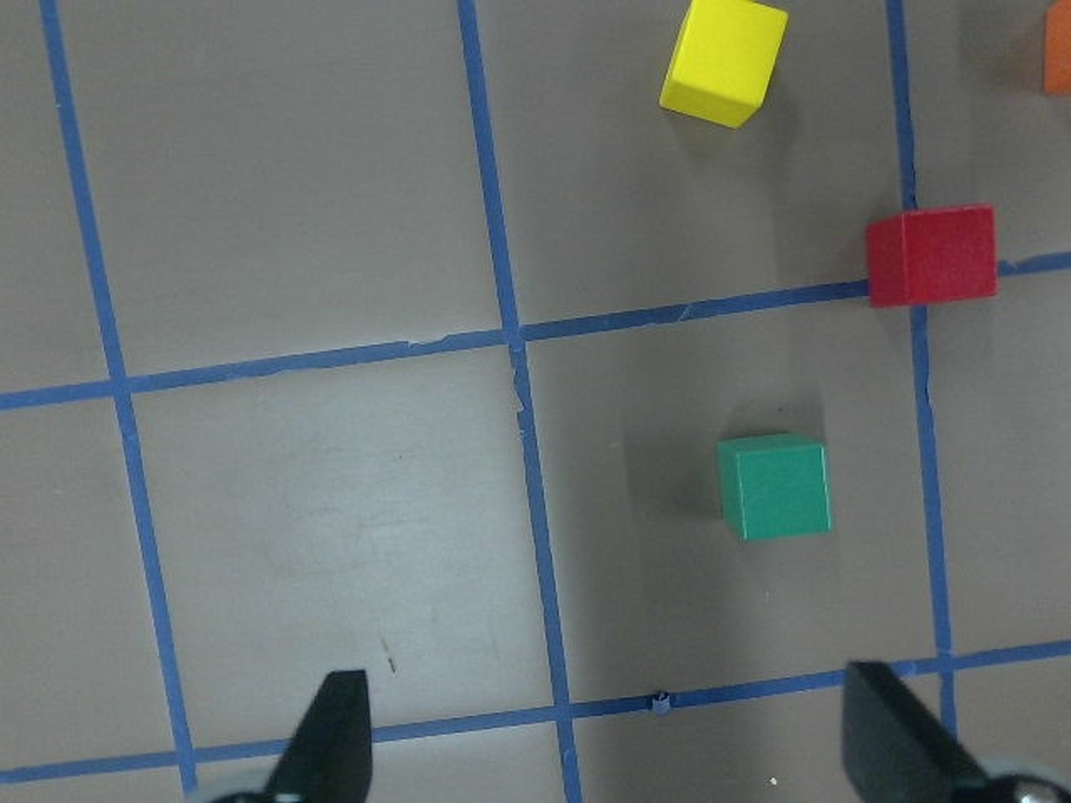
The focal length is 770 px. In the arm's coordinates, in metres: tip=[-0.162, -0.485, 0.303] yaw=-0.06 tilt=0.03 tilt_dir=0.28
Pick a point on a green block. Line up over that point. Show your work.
Green block: pixel (775, 475)
Where the gripper would land: (547, 452)
Offset right in the picture ≈ 0.123 m
Offset up in the picture ≈ -0.008 m
Picture right, in the arm's axes = (cos(yaw), sin(yaw)) = (cos(-0.06), sin(-0.06)) = (0.998, -0.060)
Picture up, in the arm's axes = (-sin(yaw), cos(yaw)) = (0.060, 0.998)
Move = offset right * picture right + offset up * picture up = 0.123 * (0.998, -0.060) + (-0.008) * (0.060, 0.998) = (0.122, -0.015) m
New position = tip + move = (-0.162, -0.485) + (0.122, -0.015) = (-0.040, -0.500) m
Length of the move = sqrt(0.122^2 + (-0.015)^2) = 0.123 m
Lined up before moving (within 0.02 m)? 0.123 >= 0.02, so no
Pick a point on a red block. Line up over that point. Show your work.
Red block: pixel (927, 255)
Where the gripper would land: (547, 452)
Offset right in the picture ≈ 0.199 m
Offset up in the picture ≈ 0.109 m
Picture right, in the arm's axes = (cos(yaw), sin(yaw)) = (cos(-0.06), sin(-0.06)) = (0.998, -0.060)
Picture up, in the arm's axes = (-sin(yaw), cos(yaw)) = (0.060, 0.998)
Move = offset right * picture right + offset up * picture up = 0.199 * (0.998, -0.060) + 0.109 * (0.060, 0.998) = (0.205, 0.097) m
New position = tip + move = (-0.162, -0.485) + (0.205, 0.097) = (0.043, -0.388) m
Length of the move = sqrt(0.205^2 + 0.097^2) = 0.227 m
Lined up before moving (within 0.02 m)? 0.227 >= 0.02, so no
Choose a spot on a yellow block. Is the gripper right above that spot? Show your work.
Yellow block: pixel (727, 49)
Where the gripper would land: (547, 452)
Offset right in the picture ≈ 0.092 m
Offset up in the picture ≈ 0.213 m
Picture right, in the arm's axes = (cos(yaw), sin(yaw)) = (cos(-0.06), sin(-0.06)) = (0.998, -0.060)
Picture up, in the arm's axes = (-sin(yaw), cos(yaw)) = (0.060, 0.998)
Move = offset right * picture right + offset up * picture up = 0.092 * (0.998, -0.060) + 0.213 * (0.060, 0.998) = (0.105, 0.207) m
New position = tip + move = (-0.162, -0.485) + (0.105, 0.207) = (-0.057, -0.278) m
Length of the move = sqrt(0.105^2 + 0.207^2) = 0.232 m
Lined up (within 0.02 m)? 0.232 >= 0.02, so no
